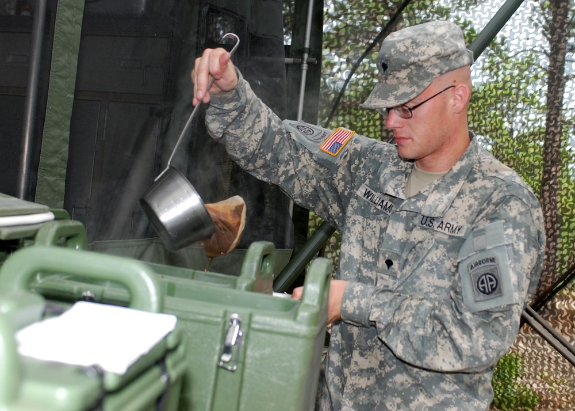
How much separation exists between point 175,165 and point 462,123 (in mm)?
1149

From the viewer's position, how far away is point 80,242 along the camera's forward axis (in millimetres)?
1117

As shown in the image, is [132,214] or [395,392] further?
[132,214]

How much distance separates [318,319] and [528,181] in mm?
3033

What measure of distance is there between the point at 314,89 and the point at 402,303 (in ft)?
6.69

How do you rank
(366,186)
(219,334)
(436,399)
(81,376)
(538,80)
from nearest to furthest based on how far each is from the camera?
(81,376), (219,334), (436,399), (366,186), (538,80)

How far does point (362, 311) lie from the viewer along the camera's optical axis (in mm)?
1438

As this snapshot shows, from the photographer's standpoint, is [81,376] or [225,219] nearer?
[81,376]

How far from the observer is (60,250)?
0.71 m

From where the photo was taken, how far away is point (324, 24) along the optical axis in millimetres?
3357

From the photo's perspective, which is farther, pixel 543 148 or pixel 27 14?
pixel 543 148

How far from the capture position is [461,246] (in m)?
1.56

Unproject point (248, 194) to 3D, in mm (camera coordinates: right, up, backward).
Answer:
(-186, 51, -2764)

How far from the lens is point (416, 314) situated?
1.43 metres

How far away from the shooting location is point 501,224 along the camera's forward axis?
4.79 ft

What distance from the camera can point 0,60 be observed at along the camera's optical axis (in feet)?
5.55

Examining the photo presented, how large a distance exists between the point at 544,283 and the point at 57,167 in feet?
9.56

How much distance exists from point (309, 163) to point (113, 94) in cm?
71

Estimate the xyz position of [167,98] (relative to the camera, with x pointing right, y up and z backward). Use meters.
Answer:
(-0.47, 0.41, -2.24)

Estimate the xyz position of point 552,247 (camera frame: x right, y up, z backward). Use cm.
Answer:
(161, -25, -349)

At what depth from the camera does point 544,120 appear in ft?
11.4

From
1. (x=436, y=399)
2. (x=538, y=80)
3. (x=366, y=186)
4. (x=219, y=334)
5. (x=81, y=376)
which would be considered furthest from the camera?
(x=538, y=80)

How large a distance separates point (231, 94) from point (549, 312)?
2674 mm
